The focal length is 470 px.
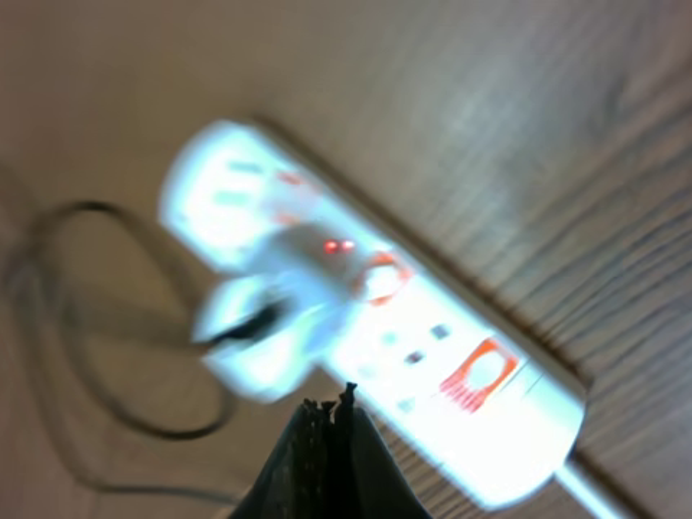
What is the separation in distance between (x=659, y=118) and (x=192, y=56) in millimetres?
204

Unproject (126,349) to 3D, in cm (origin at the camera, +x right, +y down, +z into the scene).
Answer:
(-16.0, 6.6, 33.8)

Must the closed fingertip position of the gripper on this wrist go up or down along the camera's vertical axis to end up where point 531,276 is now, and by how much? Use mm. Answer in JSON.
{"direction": "up", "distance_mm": 28}

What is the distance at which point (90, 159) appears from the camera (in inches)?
11.42

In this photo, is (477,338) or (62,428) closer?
(477,338)

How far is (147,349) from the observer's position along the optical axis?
1.070ft

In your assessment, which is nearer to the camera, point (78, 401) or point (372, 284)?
point (372, 284)

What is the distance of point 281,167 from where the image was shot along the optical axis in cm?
20.4

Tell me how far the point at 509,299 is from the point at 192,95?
7.24 inches

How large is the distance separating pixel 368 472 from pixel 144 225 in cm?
26.0

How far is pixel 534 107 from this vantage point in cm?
17.1

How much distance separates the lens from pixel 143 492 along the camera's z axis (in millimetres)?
393

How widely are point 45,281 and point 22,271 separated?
2.9cm

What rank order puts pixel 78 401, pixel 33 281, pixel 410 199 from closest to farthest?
pixel 410 199
pixel 33 281
pixel 78 401

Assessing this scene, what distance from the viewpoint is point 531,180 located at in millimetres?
180

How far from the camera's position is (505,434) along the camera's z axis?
19.2 cm

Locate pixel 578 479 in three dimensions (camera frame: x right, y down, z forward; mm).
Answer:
(100, 94, 200)

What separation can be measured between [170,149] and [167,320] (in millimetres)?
114

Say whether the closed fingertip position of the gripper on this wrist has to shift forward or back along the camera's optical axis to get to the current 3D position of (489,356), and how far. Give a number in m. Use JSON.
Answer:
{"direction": "forward", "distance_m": 0.090}

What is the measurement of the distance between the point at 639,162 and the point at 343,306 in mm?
120

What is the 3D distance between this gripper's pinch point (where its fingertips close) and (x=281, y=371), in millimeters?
102

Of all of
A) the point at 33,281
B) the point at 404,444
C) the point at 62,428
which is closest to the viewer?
the point at 404,444

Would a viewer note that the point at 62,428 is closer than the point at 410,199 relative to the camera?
No

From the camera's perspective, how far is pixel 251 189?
20.8 centimetres

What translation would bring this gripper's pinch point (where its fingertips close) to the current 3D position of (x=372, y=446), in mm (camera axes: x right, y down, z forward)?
(5, -5, -22)

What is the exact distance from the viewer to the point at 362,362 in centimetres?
21.1

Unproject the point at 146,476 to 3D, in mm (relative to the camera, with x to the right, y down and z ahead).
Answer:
(-164, 178, 381)
